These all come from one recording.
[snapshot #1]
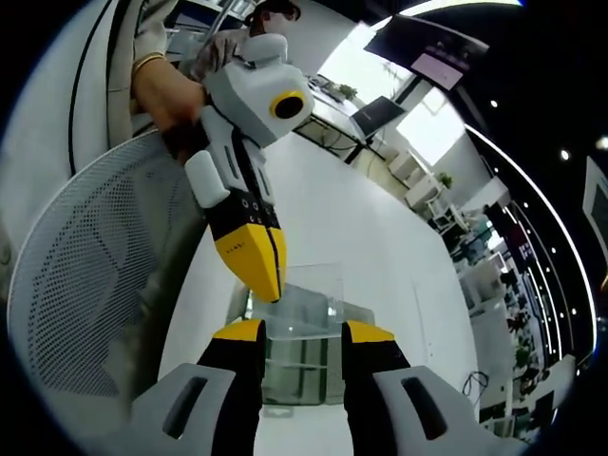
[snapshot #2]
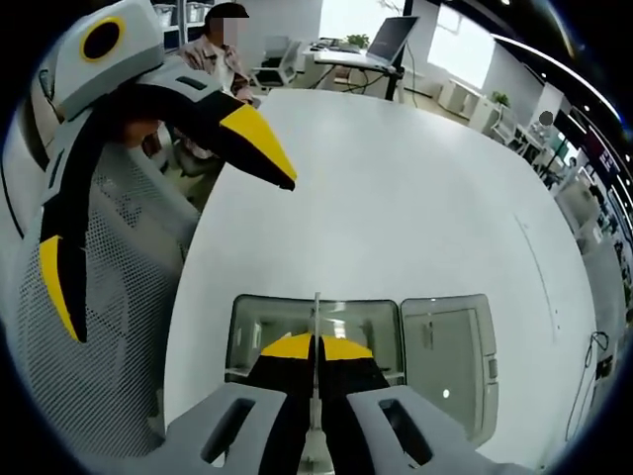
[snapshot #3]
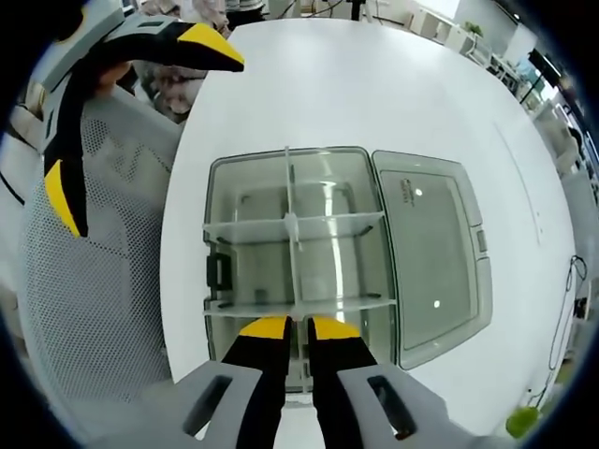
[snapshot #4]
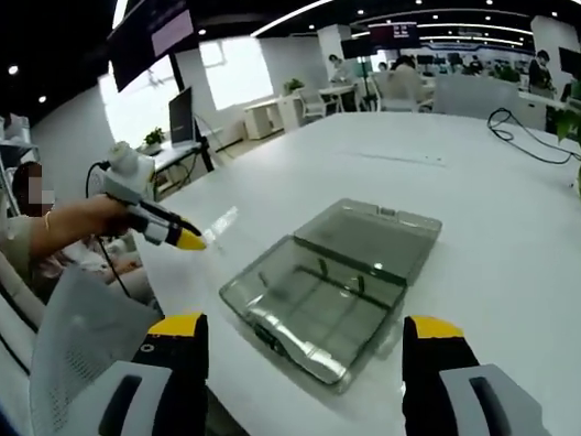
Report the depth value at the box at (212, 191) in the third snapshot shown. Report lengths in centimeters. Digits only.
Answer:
12.7
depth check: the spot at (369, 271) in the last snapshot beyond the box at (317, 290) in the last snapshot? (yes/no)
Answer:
No.
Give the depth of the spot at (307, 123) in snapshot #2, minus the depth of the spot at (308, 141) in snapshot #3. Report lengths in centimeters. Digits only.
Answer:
18.1
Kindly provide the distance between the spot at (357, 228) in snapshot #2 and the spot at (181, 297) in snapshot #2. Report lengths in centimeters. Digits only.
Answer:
20.3
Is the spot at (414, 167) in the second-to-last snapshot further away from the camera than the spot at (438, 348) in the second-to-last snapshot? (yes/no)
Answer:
Yes.
